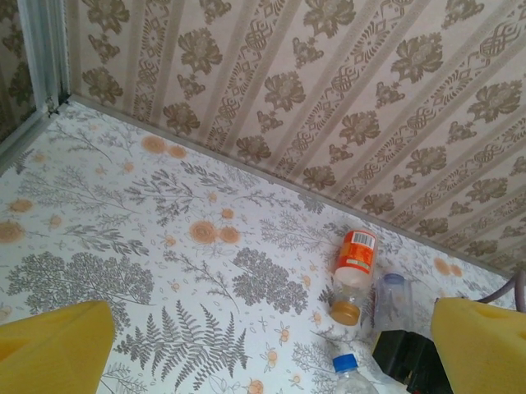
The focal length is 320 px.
To drag the blue-capped bottle at <349, 373> away from the centre of the photo, which way should it be pulled, right or left? Answer in JSON.
Answer: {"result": "right"}
Is the orange-labelled bottle at <355, 264> neither left of the centre nor in the exact middle of the photo? Answer in JSON.
Answer: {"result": "yes"}
